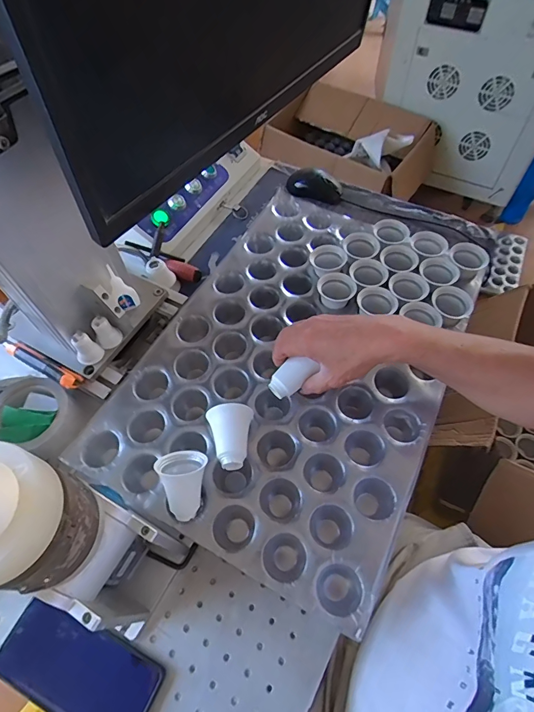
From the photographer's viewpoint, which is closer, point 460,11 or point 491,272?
point 460,11

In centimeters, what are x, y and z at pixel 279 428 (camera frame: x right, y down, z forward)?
(1.6, 8.7, 48.2)

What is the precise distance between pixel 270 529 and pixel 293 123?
6.186 feet

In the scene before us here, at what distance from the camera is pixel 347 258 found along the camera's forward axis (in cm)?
61.2

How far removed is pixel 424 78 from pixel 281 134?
2.077 ft

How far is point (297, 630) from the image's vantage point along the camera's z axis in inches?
16.53

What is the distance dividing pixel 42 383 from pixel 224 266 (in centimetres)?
32.8

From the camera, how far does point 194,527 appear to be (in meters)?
0.426

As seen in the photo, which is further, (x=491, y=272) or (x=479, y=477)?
(x=491, y=272)

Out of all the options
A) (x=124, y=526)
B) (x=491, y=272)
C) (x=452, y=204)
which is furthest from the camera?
(x=452, y=204)

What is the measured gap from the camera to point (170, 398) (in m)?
0.509

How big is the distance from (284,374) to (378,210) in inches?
18.14

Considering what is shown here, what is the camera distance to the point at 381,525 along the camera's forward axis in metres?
0.425

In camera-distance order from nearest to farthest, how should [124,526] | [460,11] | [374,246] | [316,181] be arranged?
[124,526]
[374,246]
[316,181]
[460,11]

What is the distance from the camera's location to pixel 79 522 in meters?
0.275

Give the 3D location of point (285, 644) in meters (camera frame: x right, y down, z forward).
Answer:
(0.019, 0.299, 0.415)

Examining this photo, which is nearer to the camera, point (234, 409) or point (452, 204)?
point (234, 409)

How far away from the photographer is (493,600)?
1.012ft

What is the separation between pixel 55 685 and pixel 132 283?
45.9 cm

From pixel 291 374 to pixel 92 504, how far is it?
0.821 ft

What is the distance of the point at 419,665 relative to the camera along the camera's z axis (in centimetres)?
34.4

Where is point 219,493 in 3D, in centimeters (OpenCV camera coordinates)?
(-5.3, 15.3, 44.4)

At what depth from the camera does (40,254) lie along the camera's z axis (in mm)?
436
